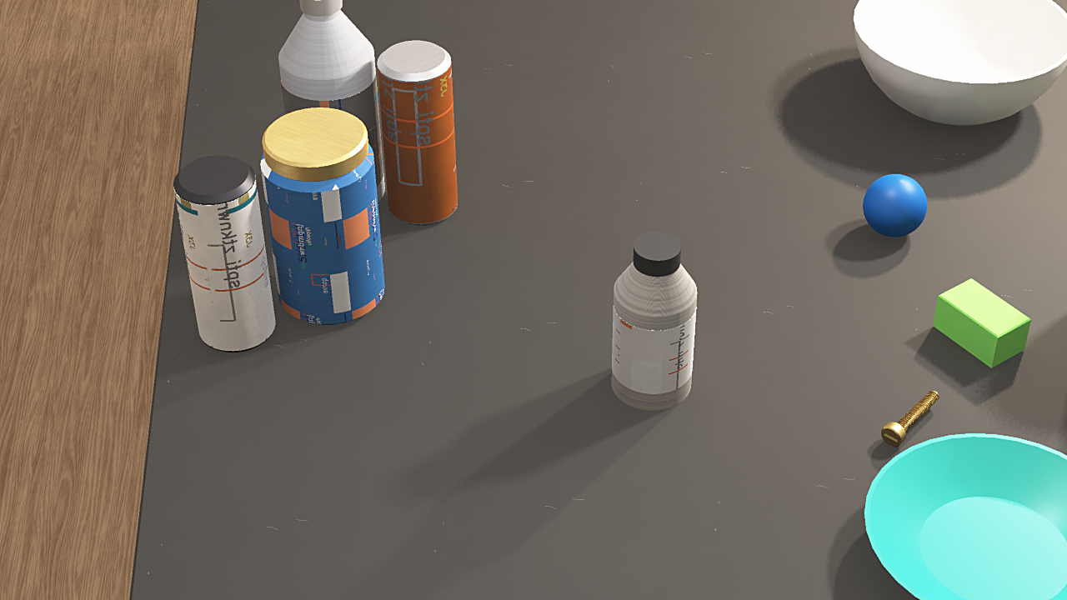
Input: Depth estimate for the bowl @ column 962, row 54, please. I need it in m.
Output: It's roughly 1.46 m from the lens.
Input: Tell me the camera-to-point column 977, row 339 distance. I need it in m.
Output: Looks like 1.17 m.
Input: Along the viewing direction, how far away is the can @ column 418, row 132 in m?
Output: The depth is 1.24 m.
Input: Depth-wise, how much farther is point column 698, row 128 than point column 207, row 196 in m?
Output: by 0.29 m
